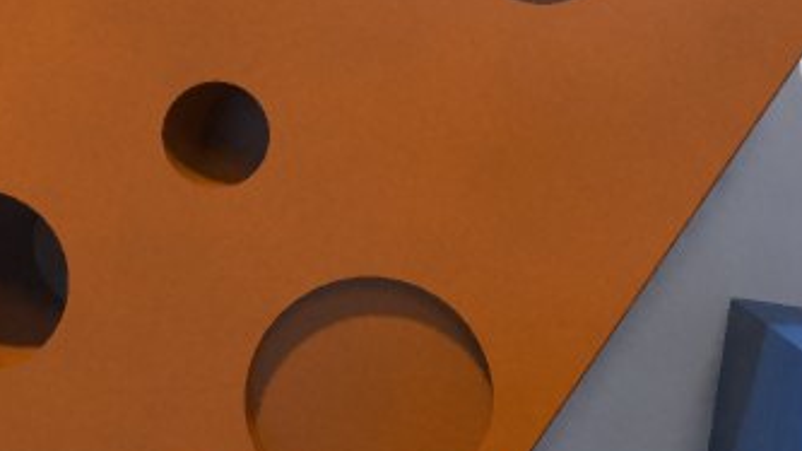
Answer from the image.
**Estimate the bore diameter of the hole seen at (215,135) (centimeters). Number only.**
1.4

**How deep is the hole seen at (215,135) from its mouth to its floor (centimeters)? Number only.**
2.4

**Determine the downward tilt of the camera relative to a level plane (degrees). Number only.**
84

